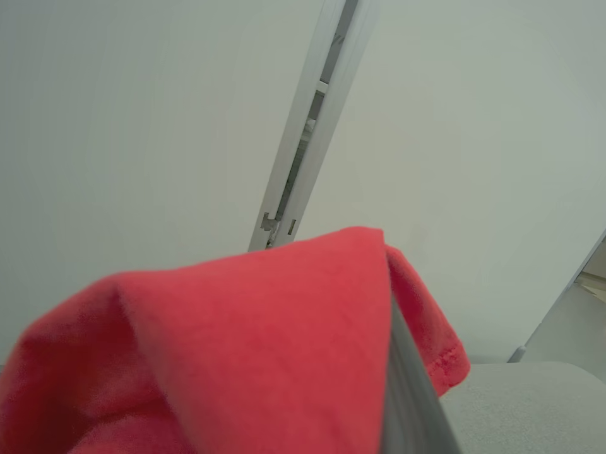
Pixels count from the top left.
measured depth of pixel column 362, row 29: 499 mm.
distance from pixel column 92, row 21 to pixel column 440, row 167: 631 mm.
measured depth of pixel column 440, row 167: 641 mm.
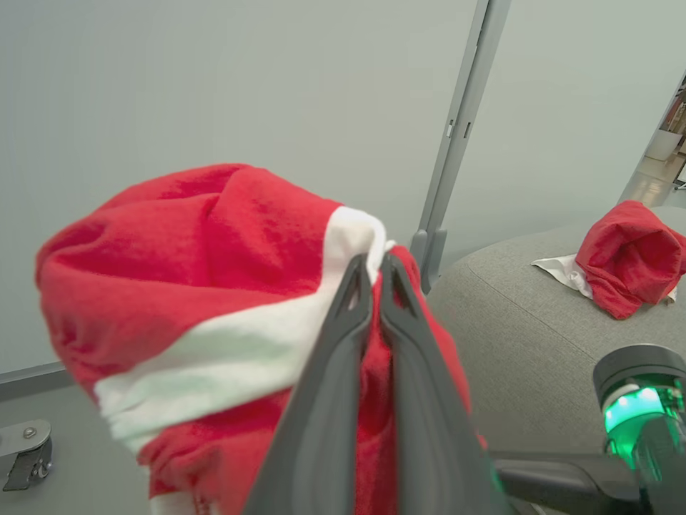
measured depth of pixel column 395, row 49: 565 mm.
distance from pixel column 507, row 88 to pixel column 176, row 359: 844 mm.
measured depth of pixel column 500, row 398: 461 mm.
